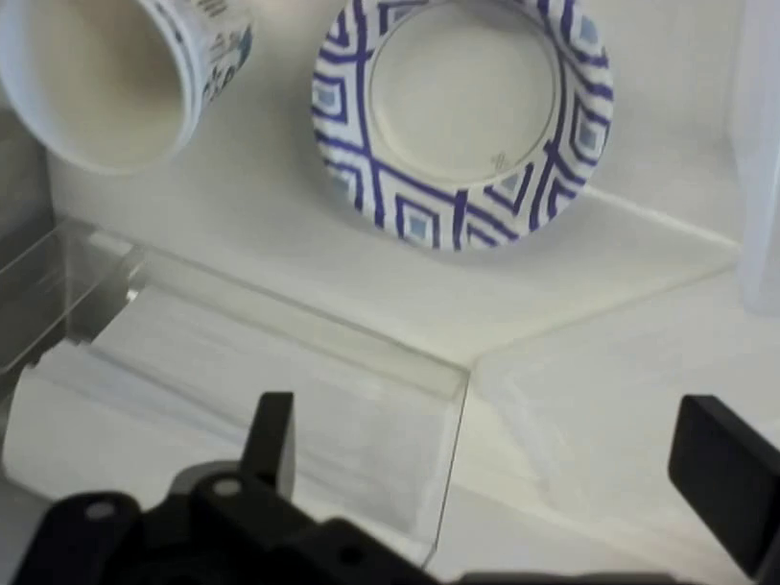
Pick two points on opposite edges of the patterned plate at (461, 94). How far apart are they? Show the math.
Actual size ≈ 14.9 cm
Edge pixels: (315, 125), (609, 125)
Size in the image = 609 - 315 = 294 px
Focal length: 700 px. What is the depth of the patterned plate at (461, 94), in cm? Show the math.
Depth = focal length × actual size / size in the image = 700 × 14.9 / 294 = 35.5 cm
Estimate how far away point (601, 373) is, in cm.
47.1
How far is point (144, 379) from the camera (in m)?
0.48
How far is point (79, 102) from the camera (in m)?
0.35
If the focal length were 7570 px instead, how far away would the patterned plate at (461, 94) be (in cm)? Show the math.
Depth = focal length × actual size / size in the image = 7570 × 14.9 / 294 = 383.6 cm
